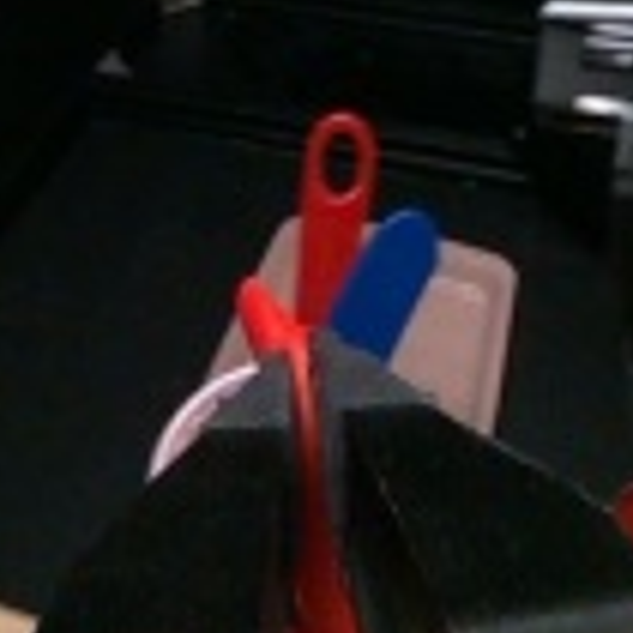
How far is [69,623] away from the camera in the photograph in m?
0.077

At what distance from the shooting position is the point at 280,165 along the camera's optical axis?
0.664 meters

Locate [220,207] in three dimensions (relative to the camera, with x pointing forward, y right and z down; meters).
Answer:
(0.633, -0.065, -0.056)

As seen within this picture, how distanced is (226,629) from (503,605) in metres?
0.022

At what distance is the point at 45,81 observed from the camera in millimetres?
668

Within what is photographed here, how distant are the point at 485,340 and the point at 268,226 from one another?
0.557 feet

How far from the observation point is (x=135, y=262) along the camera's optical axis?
23.37 inches

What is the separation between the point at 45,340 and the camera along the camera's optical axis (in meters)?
0.545

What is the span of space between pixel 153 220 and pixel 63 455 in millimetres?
171

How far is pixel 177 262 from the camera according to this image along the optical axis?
23.34 inches

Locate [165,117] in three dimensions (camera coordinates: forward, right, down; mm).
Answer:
(693, -112, -112)

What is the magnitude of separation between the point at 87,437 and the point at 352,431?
15.91 inches

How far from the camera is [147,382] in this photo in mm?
522

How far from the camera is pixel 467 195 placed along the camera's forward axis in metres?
0.630

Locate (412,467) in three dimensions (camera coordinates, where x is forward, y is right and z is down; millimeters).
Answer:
(101, 10, 12)

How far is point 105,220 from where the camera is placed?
0.623m

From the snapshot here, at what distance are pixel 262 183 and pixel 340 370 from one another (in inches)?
20.77

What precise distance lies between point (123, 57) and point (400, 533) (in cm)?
69.2
